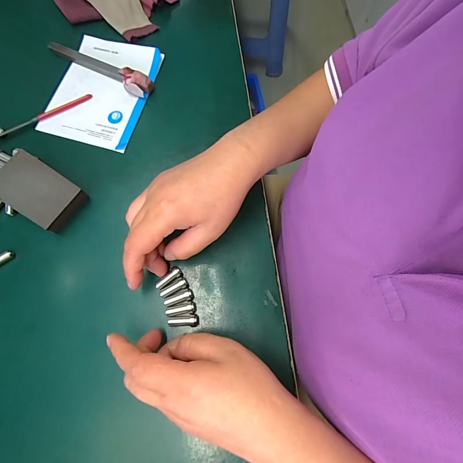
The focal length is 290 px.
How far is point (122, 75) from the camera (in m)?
0.332
